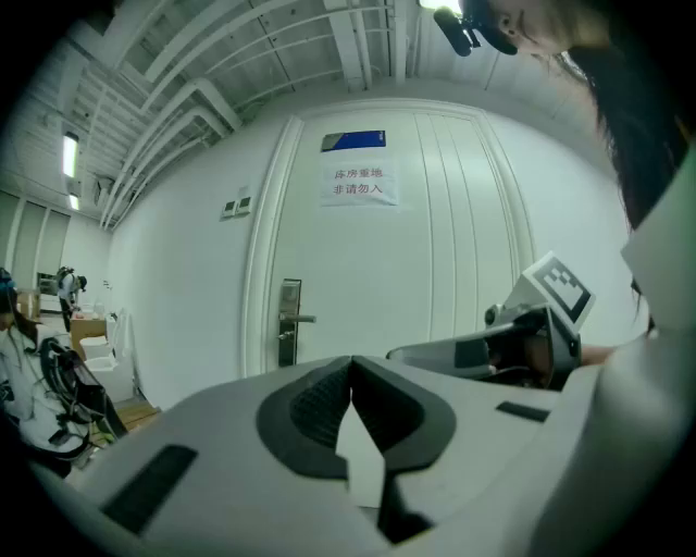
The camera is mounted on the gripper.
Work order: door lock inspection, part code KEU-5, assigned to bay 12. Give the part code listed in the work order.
KEU-5
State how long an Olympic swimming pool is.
An Olympic swimming pool is 50 metres long.
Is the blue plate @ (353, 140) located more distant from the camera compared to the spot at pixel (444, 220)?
Yes.
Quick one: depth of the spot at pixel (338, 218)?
About 0.576 metres.
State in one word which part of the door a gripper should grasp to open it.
Handle
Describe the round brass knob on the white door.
The door doesn't have a round brass knob; it has a silver lever handle on a long metal backplate.
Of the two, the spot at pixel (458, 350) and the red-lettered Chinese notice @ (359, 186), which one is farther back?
The red-lettered Chinese notice @ (359, 186).
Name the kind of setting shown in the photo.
Indoors, in front of a closed door
